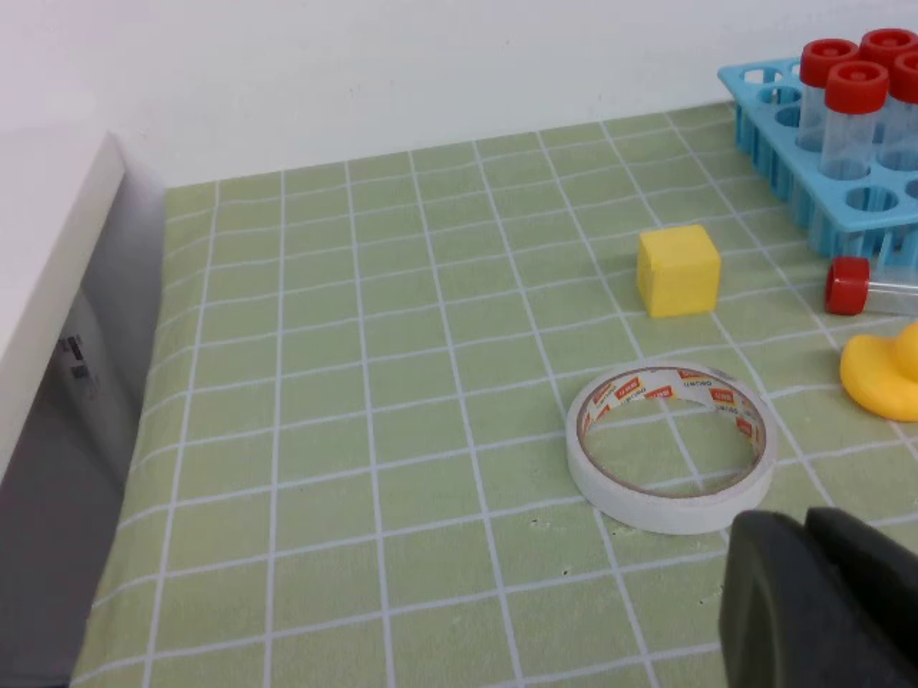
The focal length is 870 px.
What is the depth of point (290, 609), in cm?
39.6
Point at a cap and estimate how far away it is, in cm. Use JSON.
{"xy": [858, 85], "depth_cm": 48.7}
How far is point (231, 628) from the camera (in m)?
0.392
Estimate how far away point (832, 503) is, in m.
0.411
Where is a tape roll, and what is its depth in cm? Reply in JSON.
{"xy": [646, 509], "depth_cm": 40.1}
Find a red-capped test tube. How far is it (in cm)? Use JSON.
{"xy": [855, 290], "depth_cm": 50.1}
